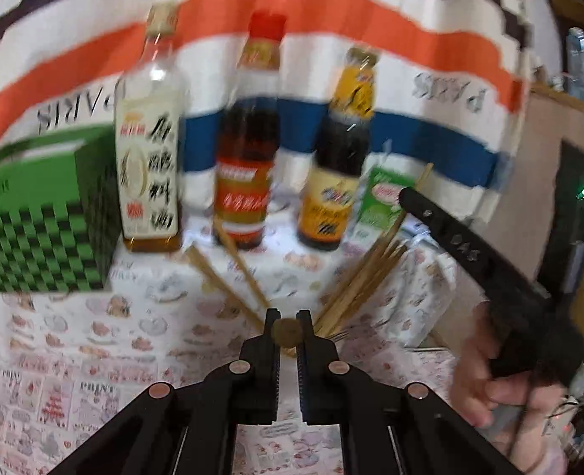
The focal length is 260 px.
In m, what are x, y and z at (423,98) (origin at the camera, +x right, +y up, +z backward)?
(0.184, 0.196, -0.291)

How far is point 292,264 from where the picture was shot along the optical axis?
288 millimetres

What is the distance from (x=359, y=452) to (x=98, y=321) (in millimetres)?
301

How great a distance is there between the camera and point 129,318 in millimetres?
240

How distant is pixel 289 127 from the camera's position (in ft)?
0.88

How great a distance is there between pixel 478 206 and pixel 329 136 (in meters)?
0.28

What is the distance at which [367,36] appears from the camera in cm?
21.5

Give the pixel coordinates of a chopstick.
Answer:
[286,332]

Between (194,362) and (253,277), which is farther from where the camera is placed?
(194,362)

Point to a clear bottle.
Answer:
(150, 137)

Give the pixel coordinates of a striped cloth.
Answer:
[328,14]

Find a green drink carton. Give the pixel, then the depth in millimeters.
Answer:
(379, 208), 333 millimeters

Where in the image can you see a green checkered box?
(39, 230)

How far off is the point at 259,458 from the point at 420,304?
1.346 ft

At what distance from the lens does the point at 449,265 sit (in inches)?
15.47

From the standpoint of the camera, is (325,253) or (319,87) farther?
(325,253)

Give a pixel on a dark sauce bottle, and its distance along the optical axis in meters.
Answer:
(340, 158), 0.258 meters

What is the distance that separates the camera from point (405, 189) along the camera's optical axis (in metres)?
0.20

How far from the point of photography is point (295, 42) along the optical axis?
222mm

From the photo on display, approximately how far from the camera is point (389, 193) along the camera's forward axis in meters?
0.32

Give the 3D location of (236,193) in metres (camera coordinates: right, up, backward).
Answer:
(-0.054, 0.043, -0.248)

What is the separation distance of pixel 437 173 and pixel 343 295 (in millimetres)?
195

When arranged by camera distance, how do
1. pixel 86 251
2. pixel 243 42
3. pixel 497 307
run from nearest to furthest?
pixel 497 307, pixel 86 251, pixel 243 42
